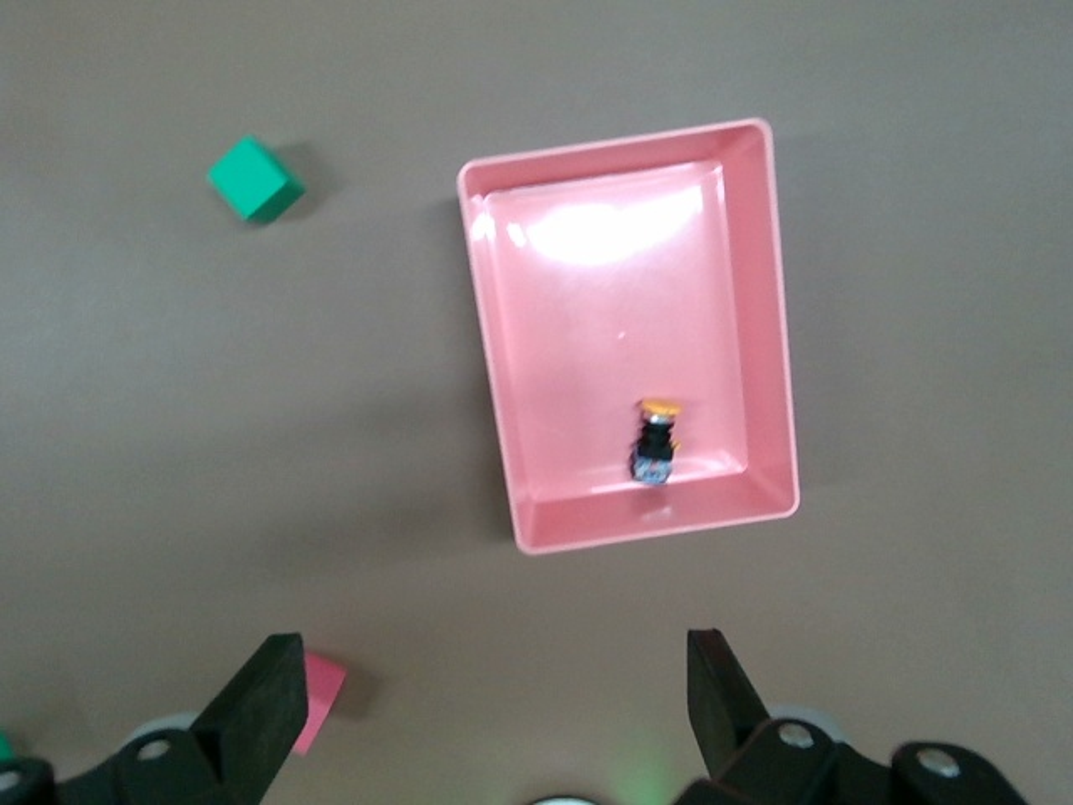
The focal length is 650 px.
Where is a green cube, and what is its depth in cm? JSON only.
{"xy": [255, 183], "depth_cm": 54.2}
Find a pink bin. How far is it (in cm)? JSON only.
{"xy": [627, 260], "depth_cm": 60.7}
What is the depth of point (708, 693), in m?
0.131
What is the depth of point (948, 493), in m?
0.654
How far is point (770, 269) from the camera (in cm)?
52.7
